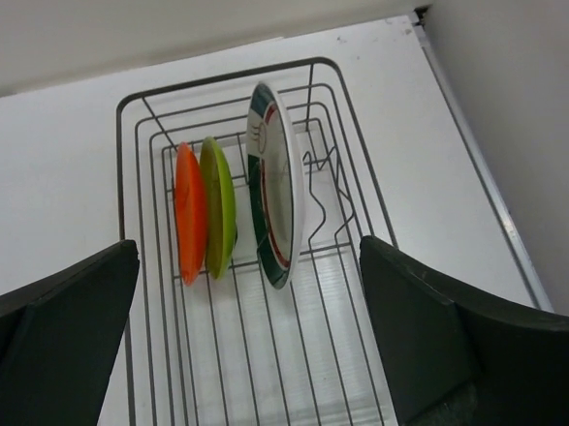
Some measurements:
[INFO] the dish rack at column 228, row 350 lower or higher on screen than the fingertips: lower
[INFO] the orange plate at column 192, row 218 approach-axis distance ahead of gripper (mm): 123
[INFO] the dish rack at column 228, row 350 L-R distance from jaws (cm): left by 3.2
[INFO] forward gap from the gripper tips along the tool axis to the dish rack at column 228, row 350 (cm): 5.9
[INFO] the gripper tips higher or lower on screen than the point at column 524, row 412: higher
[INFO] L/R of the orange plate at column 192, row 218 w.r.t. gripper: left
